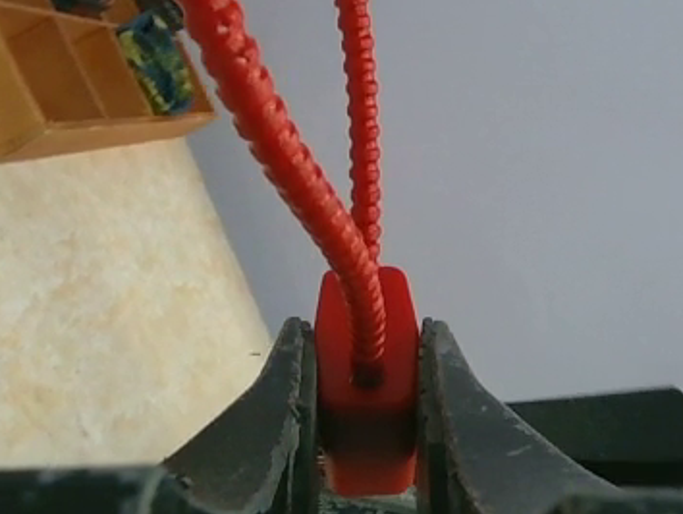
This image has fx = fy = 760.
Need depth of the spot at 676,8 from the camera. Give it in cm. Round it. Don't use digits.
Seventy-five centimetres
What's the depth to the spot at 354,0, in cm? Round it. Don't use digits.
Twelve centimetres
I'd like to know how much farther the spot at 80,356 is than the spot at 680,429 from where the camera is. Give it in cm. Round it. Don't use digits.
Twenty-seven centimetres
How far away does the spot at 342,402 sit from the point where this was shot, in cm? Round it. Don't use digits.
Twelve centimetres
